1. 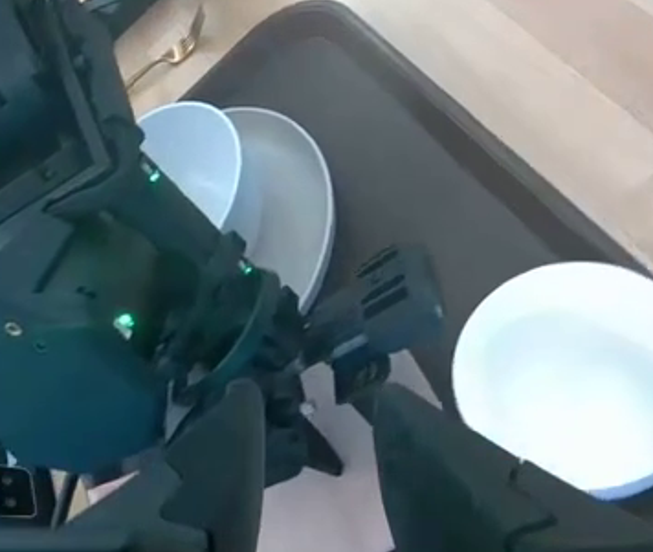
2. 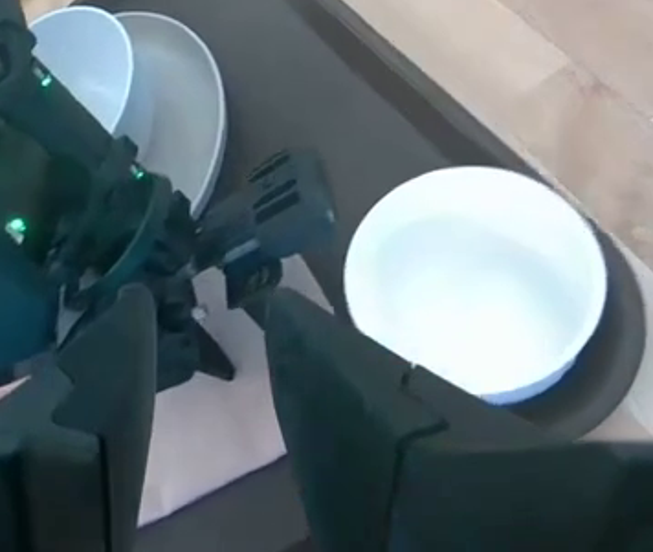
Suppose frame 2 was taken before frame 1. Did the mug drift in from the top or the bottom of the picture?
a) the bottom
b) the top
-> b
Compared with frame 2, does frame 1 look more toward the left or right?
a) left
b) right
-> a
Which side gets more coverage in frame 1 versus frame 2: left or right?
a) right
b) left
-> b
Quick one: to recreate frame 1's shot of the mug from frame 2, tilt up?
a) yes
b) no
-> a
